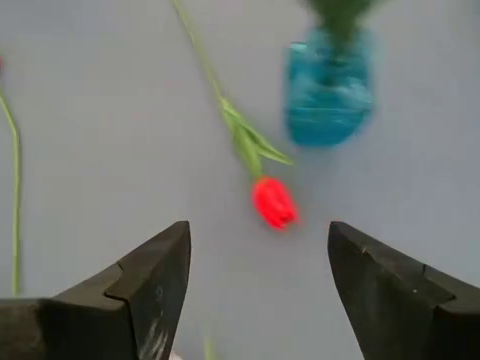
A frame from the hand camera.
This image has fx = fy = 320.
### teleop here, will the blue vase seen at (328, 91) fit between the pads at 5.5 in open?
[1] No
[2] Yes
2

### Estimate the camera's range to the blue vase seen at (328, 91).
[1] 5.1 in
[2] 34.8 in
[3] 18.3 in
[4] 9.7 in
4

